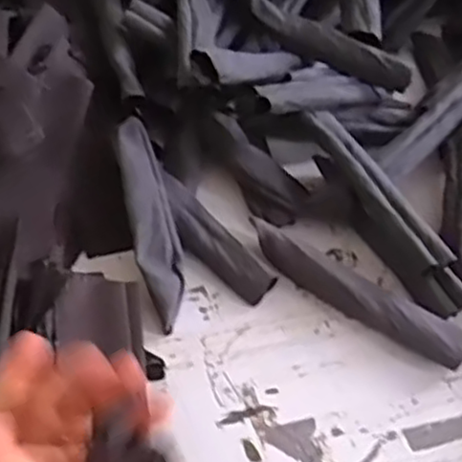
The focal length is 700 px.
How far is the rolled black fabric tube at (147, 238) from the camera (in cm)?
56.5
